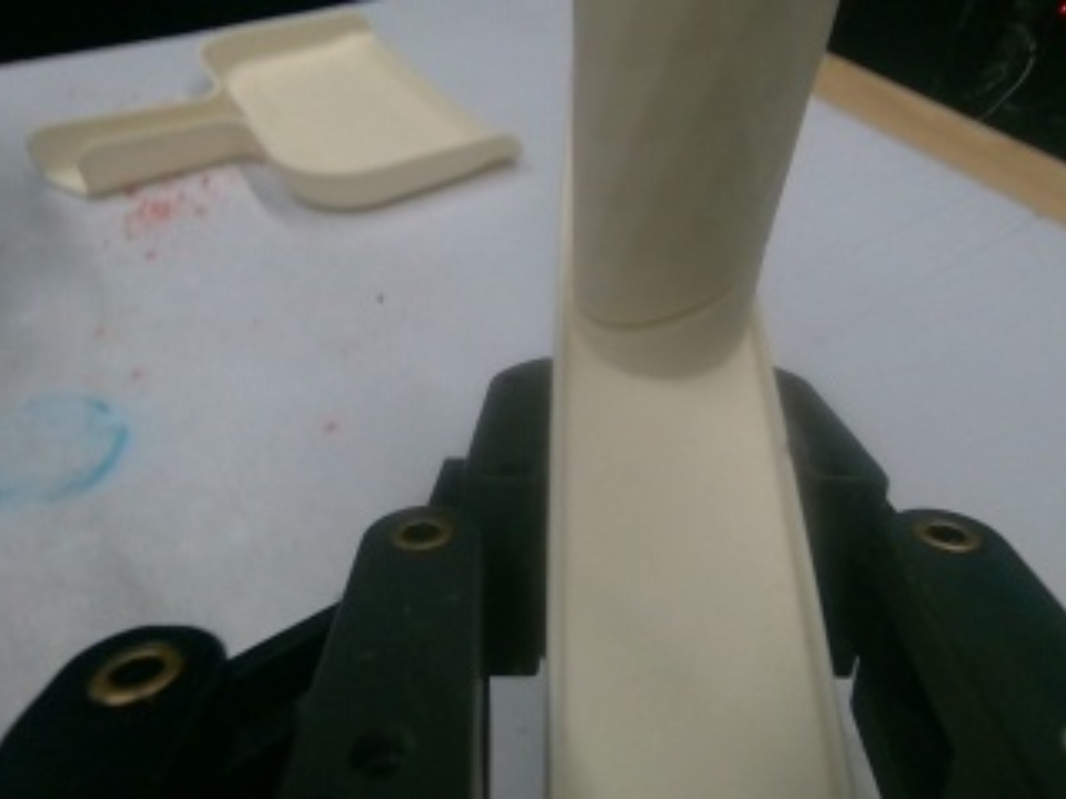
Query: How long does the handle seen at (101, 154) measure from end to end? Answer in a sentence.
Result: A ruler laid along the handle seen at (101, 154) would read about 8.7cm.
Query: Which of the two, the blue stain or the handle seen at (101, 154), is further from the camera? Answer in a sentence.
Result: Of the blue stain and the handle seen at (101, 154), the one farther from the camera is the handle.
